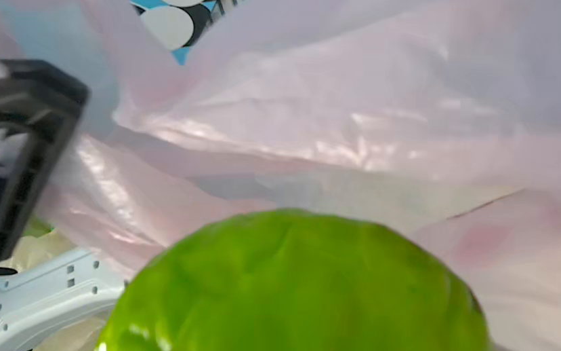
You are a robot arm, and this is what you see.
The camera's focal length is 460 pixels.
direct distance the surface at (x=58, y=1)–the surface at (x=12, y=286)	0.399 meters
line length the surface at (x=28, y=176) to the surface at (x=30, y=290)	0.342 meters
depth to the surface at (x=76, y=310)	0.413 meters
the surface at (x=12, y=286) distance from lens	0.440 meters
